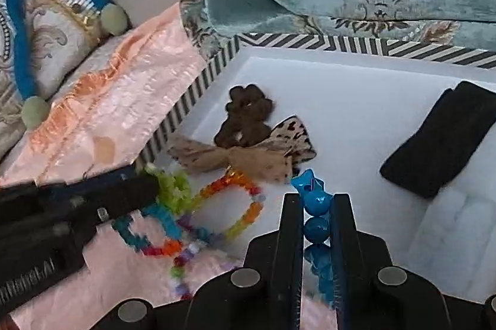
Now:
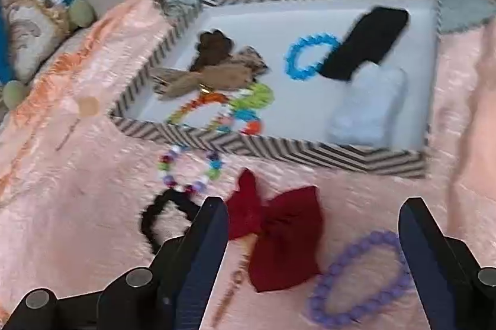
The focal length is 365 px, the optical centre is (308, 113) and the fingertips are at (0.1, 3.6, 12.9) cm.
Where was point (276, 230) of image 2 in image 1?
out of view
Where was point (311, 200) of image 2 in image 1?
out of view
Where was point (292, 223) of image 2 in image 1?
out of view
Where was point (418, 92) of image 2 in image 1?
out of view
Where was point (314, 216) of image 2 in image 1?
out of view
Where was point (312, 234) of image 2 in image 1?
out of view
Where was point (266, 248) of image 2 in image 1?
out of view
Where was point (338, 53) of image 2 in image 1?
[408, 147]
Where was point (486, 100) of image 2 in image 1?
out of view
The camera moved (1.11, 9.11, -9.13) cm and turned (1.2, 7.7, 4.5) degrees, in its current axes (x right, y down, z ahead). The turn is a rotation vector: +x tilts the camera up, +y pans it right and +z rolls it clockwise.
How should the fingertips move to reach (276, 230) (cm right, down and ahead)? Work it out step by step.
In image 1: out of view, so can't triangulate
Estimated depth ≈ 24.4 cm
Right of the camera ≈ -2.2 cm
Down from the camera ≈ 8.1 cm
Offset = (right, down, depth) - fingertips = (-2.2, 8.1, 24.4) - (0.1, 3.6, 12.9) = (-2.3, 4.5, 11.5) cm
Between the fingers? no
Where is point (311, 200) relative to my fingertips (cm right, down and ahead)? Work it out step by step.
In image 1: out of view, so can't triangulate
Estimated depth ≈ 24.3 cm
Right of the camera = (x - centre x) × depth / focal length = (311 - 308) × 24.3 / 365 = 0.2 cm
Down from the camera = (y - centre y) × depth / focal length = (200 - 113) × 24.3 / 365 = 5.8 cm
Offset = (right, down, depth) - fingertips = (0.2, 5.8, 24.3) - (0.1, 3.6, 12.9) = (0.1, 2.2, 11.4) cm
Between the fingers? no
